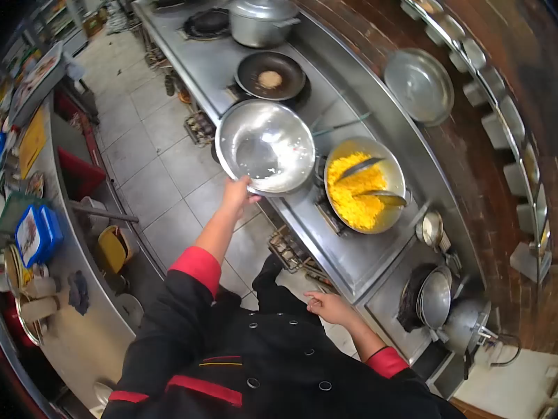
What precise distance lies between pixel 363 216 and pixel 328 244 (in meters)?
0.17

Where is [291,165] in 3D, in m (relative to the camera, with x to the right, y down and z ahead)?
(0.042, -0.151, 0.726)

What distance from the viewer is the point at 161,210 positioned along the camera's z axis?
1.38 metres

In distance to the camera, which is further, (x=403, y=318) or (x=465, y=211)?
(x=403, y=318)

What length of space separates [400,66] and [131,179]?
6.007 ft

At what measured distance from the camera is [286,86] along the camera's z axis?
0.80m

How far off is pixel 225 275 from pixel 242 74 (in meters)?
1.26

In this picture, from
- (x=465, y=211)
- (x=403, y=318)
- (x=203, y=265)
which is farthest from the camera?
(x=403, y=318)

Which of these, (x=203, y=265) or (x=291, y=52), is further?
(x=291, y=52)

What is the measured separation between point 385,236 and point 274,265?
80.7 cm

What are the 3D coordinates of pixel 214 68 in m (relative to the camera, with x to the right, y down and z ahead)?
(-0.302, -0.633, 0.784)

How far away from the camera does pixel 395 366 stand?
338 millimetres

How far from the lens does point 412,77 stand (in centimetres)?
58.5

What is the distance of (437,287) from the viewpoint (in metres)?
0.79

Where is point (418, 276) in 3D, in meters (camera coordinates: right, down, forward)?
(0.662, 0.324, 0.833)

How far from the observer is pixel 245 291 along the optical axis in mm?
1411

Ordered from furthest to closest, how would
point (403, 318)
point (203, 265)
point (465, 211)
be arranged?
point (403, 318)
point (465, 211)
point (203, 265)

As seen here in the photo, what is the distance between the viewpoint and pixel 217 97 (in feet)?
2.53

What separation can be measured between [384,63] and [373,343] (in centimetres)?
99.5

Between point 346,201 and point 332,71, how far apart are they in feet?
2.32

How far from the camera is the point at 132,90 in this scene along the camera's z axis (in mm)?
1394

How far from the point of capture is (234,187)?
0.51 meters

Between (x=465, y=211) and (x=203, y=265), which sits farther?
(x=465, y=211)
